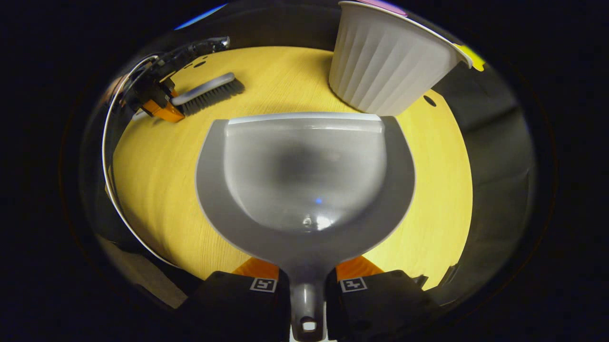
**Question:** Tell me the distance from the camera to the surface at column 245, row 267.
**Answer:** 8.5 cm

**Question:** Say whether the surface at column 237, row 244 is located less than 23 cm from the camera that shot this. Reply YES or NO.
**Answer:** YES

**Question:** I wonder if the surface at column 194, row 242 is further away from the camera than the surface at column 186, row 139. Reply YES or NO.
**Answer:** NO

**Question:** Farther one, the surface at column 269, row 91 or the surface at column 188, row 251?
**Answer:** the surface at column 269, row 91

**Question:** Please report the distance between the lens and the surface at column 243, row 281.
**Answer:** 6.2 cm

**Question:** how far between the surface at column 188, row 251 and the surface at column 245, row 267
**Answer:** 18.9 cm

**Question:** The surface at column 243, row 281 is how far from the surface at column 237, row 244?
**Answer:** 3.9 cm

